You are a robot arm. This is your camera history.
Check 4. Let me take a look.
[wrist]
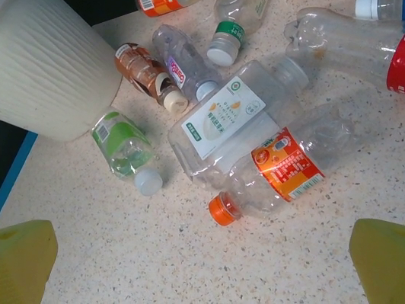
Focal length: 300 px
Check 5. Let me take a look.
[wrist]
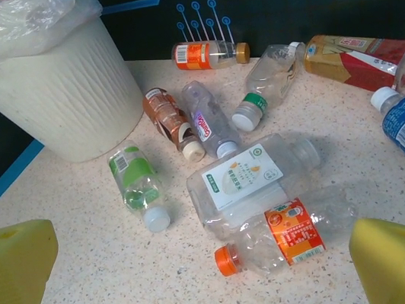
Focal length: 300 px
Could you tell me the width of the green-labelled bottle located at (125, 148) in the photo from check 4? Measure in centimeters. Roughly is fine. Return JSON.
{"result_cm": 6}
